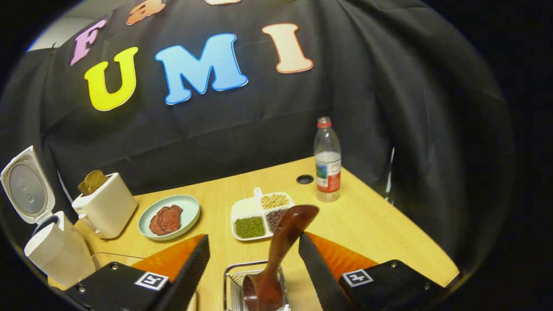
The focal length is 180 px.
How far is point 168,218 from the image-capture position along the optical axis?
387mm

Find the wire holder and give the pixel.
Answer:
(235, 299)

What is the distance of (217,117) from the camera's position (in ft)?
2.151

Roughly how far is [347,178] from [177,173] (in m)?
0.678

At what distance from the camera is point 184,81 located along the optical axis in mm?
578

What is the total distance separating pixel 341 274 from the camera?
0.074 m

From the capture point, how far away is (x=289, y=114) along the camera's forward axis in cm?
71.2

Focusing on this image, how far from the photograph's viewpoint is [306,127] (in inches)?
29.29

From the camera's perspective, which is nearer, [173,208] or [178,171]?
[173,208]

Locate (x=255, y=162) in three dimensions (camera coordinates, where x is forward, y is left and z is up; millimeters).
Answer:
(747, 89, -33)

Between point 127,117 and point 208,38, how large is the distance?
53.1 cm

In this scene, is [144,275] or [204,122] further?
[204,122]

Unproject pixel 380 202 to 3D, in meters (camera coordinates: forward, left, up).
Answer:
(0.364, -0.259, -0.124)

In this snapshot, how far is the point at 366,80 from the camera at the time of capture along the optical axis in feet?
2.076

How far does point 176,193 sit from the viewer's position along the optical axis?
0.552 m

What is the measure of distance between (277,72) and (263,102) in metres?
0.158

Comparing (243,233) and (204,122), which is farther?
(204,122)

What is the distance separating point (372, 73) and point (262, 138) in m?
0.600
